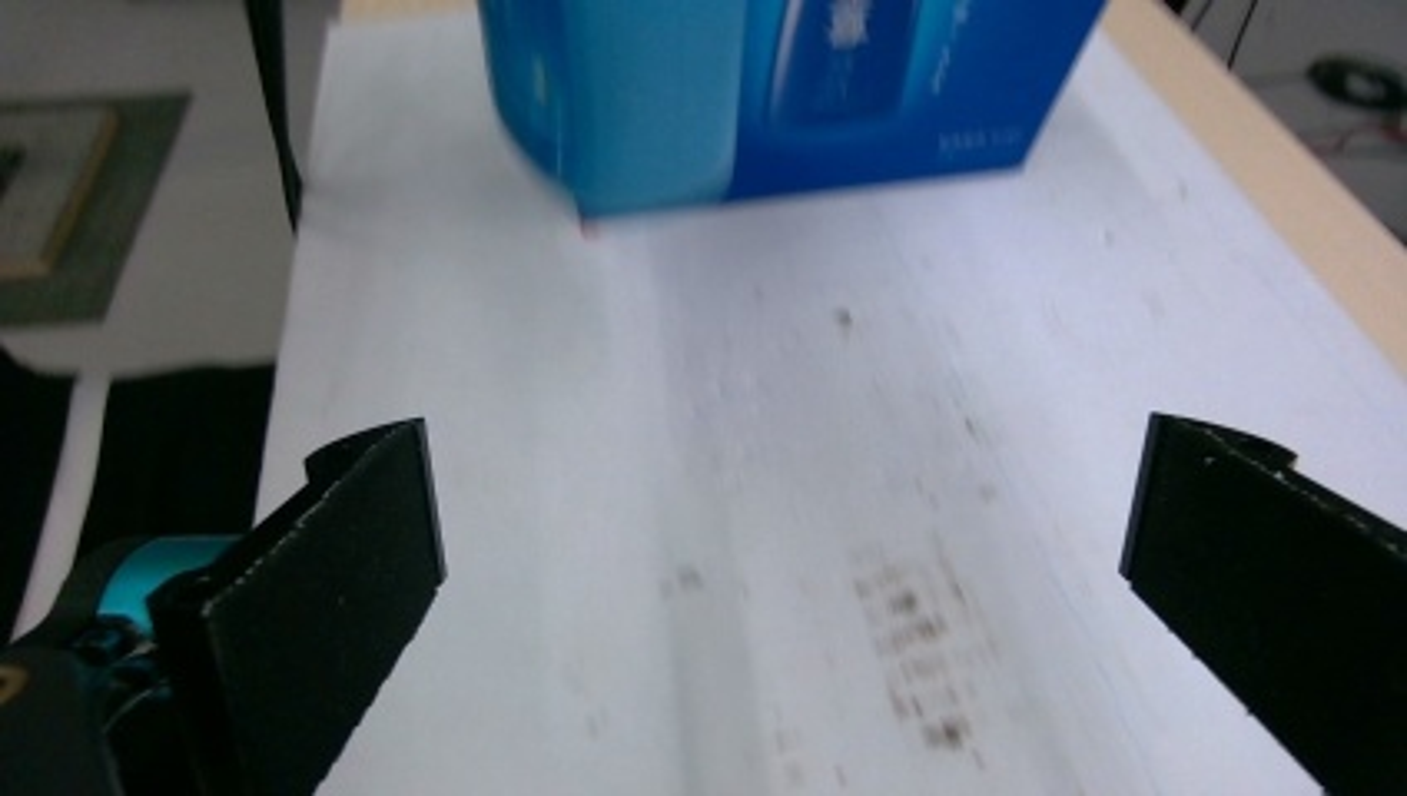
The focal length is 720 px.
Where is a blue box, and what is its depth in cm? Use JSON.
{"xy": [642, 101], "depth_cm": 31.4}
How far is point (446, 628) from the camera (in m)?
0.258
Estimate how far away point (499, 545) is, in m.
0.276
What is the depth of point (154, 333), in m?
1.198
